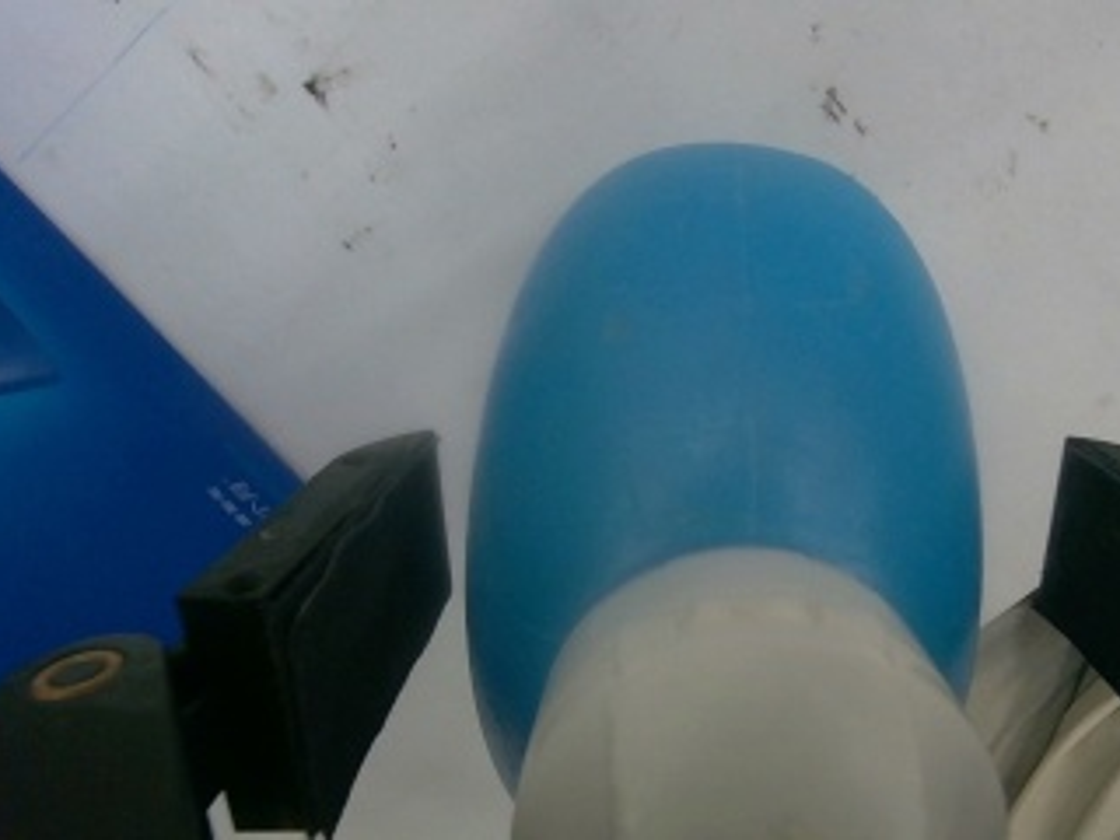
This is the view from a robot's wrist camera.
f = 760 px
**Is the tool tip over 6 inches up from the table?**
Nope.

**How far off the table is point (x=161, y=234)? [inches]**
0.0

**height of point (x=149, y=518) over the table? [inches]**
2.2

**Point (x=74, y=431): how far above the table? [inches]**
2.2

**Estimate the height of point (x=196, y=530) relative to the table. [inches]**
1.9

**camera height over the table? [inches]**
9.0

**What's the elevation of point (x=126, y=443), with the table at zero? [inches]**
1.8

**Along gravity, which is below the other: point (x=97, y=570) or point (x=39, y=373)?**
point (x=39, y=373)

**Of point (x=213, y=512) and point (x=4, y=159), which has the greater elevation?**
point (x=213, y=512)

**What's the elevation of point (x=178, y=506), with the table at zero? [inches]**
1.9

